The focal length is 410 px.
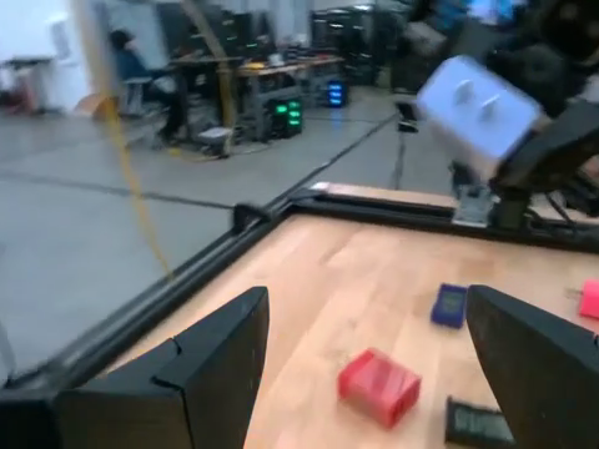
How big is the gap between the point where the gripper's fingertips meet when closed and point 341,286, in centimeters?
40.9

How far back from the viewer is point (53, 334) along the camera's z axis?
1.850 meters

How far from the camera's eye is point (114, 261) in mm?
2446

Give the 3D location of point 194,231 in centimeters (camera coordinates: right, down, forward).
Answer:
(-70.4, 4.7, 278.8)

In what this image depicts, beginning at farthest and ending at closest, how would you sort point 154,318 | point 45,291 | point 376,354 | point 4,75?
point 4,75, point 45,291, point 154,318, point 376,354

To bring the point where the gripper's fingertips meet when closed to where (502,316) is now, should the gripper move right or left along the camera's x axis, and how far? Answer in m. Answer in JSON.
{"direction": "right", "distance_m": 0.026}

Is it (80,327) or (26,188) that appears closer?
(80,327)

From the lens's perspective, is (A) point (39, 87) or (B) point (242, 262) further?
(A) point (39, 87)

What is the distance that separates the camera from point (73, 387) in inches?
14.74

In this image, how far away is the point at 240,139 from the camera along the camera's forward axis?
504.8cm

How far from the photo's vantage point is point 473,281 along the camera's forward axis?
501 mm

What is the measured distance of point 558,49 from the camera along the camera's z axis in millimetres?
235

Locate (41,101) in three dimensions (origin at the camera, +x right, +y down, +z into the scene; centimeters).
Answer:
(-346.0, -165.7, 570.2)

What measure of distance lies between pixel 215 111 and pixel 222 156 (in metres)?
0.738

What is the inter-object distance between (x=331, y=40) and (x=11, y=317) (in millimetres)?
4994

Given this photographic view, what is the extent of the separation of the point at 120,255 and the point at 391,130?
12.680 feet

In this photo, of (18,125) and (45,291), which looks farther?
(18,125)

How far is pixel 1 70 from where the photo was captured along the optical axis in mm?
5500

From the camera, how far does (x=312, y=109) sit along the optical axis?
6174 millimetres

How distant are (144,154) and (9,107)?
97.15 inches

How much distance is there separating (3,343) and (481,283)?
6.687ft

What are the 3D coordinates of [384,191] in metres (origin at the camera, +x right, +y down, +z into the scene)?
(0.174, -0.067, 0.809)

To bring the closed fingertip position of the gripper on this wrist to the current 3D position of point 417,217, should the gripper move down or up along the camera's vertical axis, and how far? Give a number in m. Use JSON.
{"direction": "up", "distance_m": 0.031}

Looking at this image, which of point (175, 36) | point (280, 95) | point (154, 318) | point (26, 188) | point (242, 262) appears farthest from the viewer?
point (280, 95)

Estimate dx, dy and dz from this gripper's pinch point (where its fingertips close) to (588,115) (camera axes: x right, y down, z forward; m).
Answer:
(0.143, -0.081, 0.104)

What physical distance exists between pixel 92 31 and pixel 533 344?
243.19 inches

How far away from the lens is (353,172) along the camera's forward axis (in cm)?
378.6
